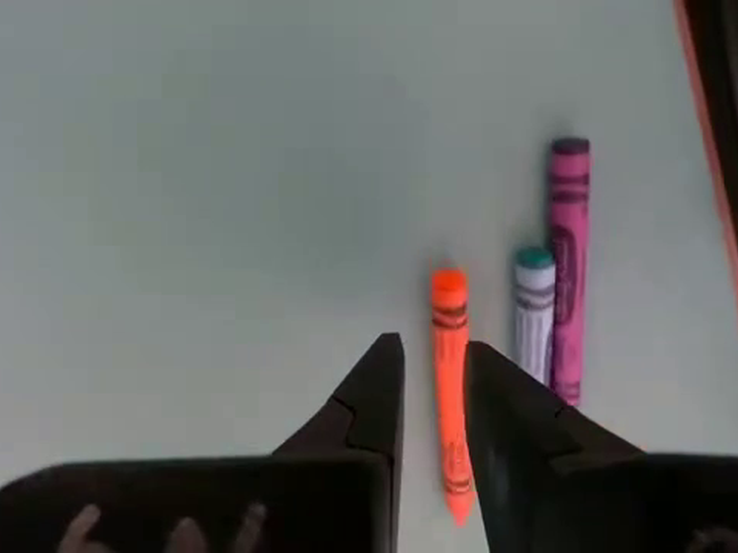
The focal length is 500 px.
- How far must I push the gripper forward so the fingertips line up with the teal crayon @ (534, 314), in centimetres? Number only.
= 3.6
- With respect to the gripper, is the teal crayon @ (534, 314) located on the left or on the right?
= right
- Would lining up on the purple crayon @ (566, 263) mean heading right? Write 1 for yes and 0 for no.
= 1
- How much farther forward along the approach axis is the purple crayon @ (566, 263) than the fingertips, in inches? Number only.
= 1.5
